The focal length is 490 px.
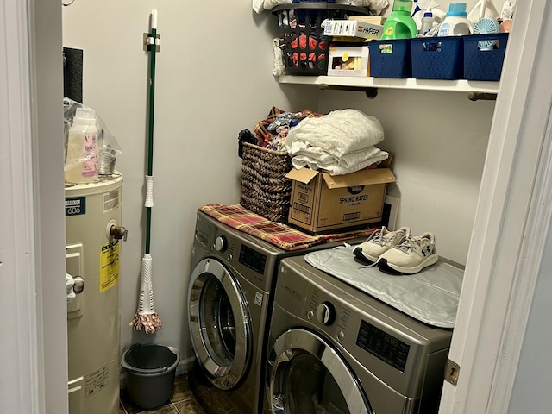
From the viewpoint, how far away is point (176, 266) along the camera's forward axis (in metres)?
2.38

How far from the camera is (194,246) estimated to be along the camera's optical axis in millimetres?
2234

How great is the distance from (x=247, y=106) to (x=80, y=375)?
1.39 meters

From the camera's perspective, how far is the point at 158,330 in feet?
7.87

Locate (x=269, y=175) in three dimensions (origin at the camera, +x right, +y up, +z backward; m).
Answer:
(-0.03, 0.13, -2.07)

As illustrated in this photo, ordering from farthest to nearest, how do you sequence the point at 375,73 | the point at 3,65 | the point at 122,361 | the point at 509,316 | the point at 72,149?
1. the point at 122,361
2. the point at 375,73
3. the point at 72,149
4. the point at 509,316
5. the point at 3,65

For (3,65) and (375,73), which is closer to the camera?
(3,65)

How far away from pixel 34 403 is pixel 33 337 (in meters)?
0.09

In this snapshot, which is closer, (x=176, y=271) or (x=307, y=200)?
(x=307, y=200)

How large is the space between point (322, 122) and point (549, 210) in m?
1.20

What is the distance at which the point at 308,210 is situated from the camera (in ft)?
6.39

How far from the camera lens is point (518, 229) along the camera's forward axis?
825 millimetres

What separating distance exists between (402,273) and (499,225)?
793 millimetres

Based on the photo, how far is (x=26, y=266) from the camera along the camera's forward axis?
547mm

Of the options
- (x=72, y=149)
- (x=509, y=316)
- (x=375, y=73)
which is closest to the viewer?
(x=509, y=316)

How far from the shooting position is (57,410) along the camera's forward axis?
72 cm

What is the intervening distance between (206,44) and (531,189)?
67.8 inches

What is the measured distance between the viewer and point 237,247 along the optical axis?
1.92 meters

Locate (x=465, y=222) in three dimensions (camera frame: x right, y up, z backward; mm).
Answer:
(722, -61, -1864)

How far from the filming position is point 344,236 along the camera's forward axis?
1.98 metres

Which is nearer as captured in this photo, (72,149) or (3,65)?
(3,65)

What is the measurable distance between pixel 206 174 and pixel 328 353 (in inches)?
47.1

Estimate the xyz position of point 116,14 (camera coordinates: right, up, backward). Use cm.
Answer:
(-64, 77, -196)
